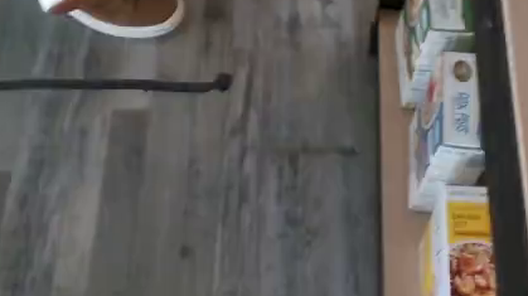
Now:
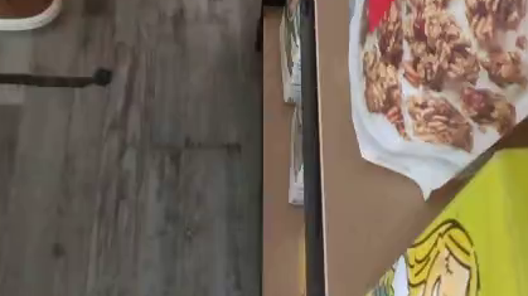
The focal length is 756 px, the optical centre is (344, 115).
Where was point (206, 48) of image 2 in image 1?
[320, 53]
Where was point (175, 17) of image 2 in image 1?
[290, 21]
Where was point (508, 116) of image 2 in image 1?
out of view
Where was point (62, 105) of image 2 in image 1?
[185, 109]
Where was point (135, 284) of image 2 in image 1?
[258, 285]
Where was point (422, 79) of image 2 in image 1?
out of view
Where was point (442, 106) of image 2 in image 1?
out of view
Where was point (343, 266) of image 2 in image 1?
out of view
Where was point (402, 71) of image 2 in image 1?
out of view
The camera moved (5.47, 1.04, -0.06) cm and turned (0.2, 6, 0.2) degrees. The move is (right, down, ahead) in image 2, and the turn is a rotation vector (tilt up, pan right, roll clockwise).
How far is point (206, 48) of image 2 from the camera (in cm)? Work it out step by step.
Match in image 1: (320, 53)
Lens distortion: small
Without the rotation = (320, 53) rotated by (-0.2, -6, -0.2) degrees = (240, 55)
Disparity in x = 240 - 206 = 34 px
Pixels from centre = 240 - 344 = -104 px
Depth = (focal length * move right - pixels from centre * move ahead) / disparity = (756 * 5.47 - (-104) * (-0.06)) / 34 = (4135.32 - 6.24) / 34 = 4129.08 / 34 = 121.4 cm
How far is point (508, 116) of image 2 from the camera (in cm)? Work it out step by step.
Match in image 1: out of view, so can't triangulate
Estimated depth ~ 26.3 cm
